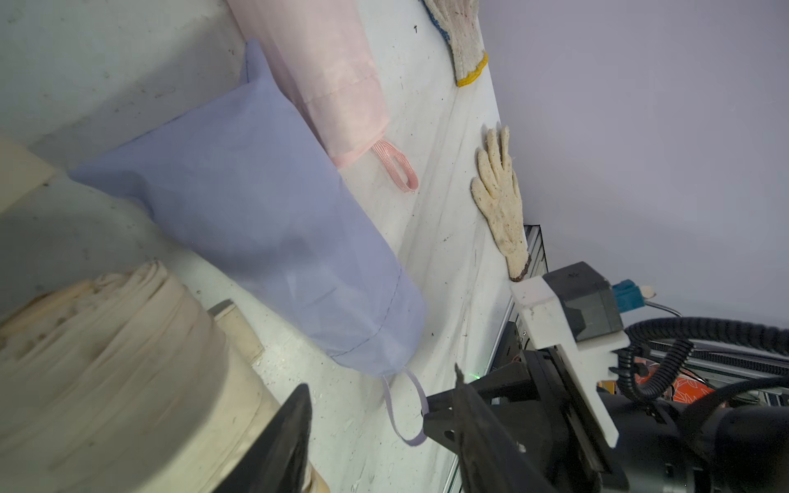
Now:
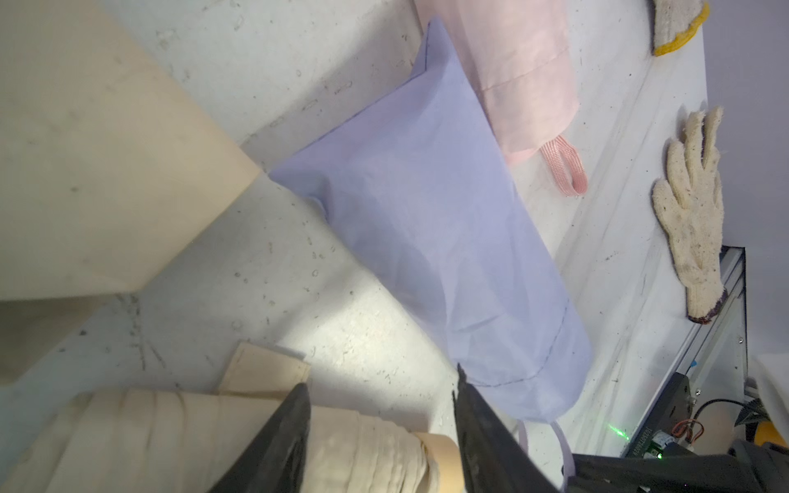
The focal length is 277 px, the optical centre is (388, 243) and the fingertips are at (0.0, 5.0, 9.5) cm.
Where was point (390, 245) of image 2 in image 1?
[221, 231]
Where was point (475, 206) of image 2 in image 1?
[304, 197]
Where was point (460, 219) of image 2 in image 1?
[286, 208]
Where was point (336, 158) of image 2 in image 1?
[152, 158]
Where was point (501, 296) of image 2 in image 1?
[337, 271]
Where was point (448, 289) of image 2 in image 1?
[287, 270]
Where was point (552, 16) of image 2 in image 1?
[351, 49]
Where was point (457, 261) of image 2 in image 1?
[290, 246]
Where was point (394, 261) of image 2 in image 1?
[227, 245]
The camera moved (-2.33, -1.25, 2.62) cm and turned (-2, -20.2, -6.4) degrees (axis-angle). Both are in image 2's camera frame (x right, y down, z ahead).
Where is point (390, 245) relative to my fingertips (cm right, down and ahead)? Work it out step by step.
In image 1: (221, 231)
Lens distortion: small
With the camera's turn undone = (221, 231) rotated by (2, 20.2, 6.4) degrees = (337, 212)
Parallax in x = 337 − 390 = -53 px
Pixels from centre = 337 − 388 = -51 px
Depth = (focal length × move right − pixels from centre × move ahead) / parallax = (277 × (-2.33) − (-51) × 2.62) / (-53) = (-645.41 − (-133.62)) / (-53) = -511.79 / (-53) = 9.7 cm
Right of the camera = (x − centre x) × depth / focal length = (390 − 388) × 9.7 / 277 = 0.1 cm
Down from the camera = (y − centre y) × depth / focal length = (245 − 243) × 9.7 / 277 = 0.1 cm
Offset = (right, down, depth) − fingertips = (0.1, 0.1, 9.7) − (0.0, 5.0, 9.5) = (0.1, -4.9, 0.2) cm
If I closed now, would that point be between the fingertips? no
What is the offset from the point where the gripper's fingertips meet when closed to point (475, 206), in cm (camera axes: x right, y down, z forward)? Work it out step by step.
In image 1: (304, 197)
Lens distortion: small
With the camera's turn undone = (304, 197) rotated by (2, 20.2, 6.4) degrees = (410, 185)
Parallax in x = 410 − 475 = -65 px
Pixels from centre = 410 − 388 = 22 px
Depth = (focal length × move right − pixels from centre × move ahead) / parallax = (277 × (-2.33) − 22 × 2.62) / (-65) = (-645.41 − 57.64) / (-65) = -703.05 / (-65) = 10.8 cm
Right of the camera = (x − centre x) × depth / focal length = (475 − 388) × 10.8 / 277 = 3.4 cm
Down from the camera = (y − centre y) × depth / focal length = (206 − 243) × 10.8 / 277 = -1.4 cm
Offset = (right, down, depth) − fingertips = (3.4, -1.4, 10.8) − (0.0, 5.0, 9.5) = (3.4, -6.4, 1.3) cm
If I closed now, would that point be between the fingertips? no
